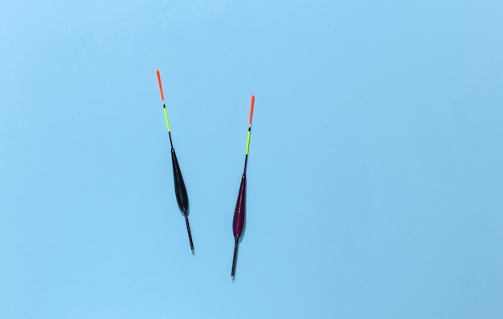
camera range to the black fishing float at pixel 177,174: 79.0 cm
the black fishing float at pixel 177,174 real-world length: 18.0 cm
